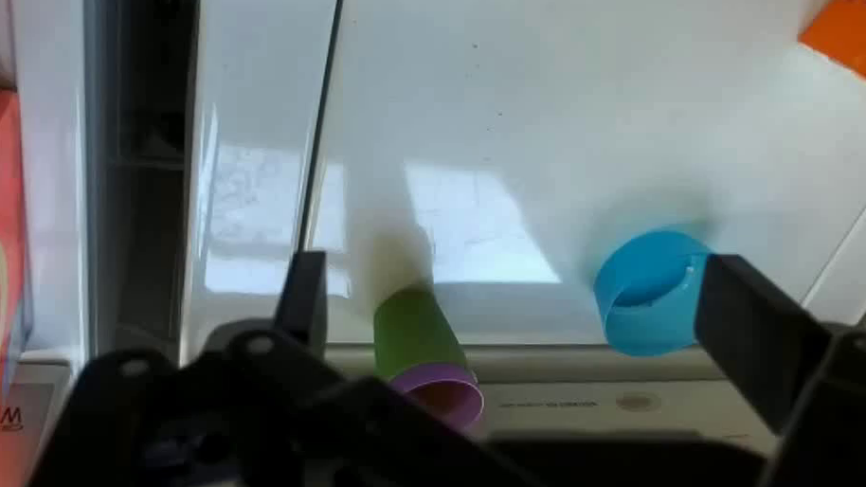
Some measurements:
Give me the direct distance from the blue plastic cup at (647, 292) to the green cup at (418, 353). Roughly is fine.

22 cm

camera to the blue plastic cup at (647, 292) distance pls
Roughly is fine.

60 cm

